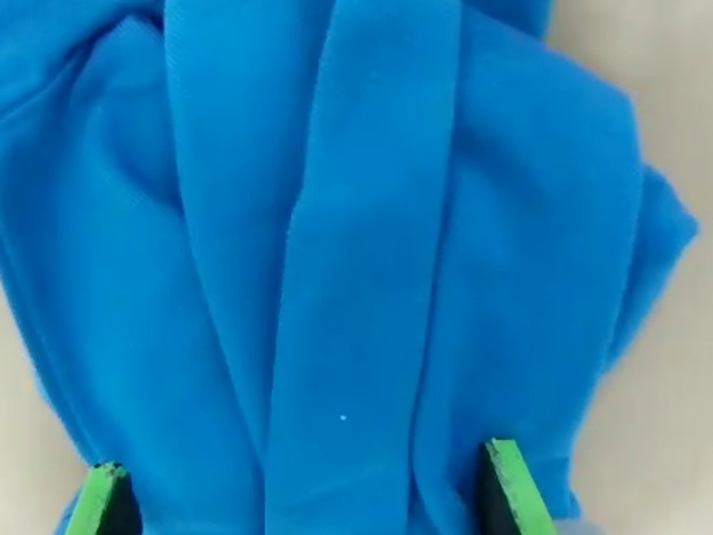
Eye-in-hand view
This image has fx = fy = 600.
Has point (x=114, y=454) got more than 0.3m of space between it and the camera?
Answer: nope
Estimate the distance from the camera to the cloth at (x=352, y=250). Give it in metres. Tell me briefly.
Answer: The cloth at (x=352, y=250) appears at a camera distance of 0.111m.
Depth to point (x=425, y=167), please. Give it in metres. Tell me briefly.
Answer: From the lens, point (x=425, y=167) is about 0.109m away.
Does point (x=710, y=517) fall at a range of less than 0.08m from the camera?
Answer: nope
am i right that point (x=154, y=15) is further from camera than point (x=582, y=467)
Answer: nope
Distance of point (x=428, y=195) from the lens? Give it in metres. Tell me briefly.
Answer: The camera sees point (x=428, y=195) at a depth of 0.110m.
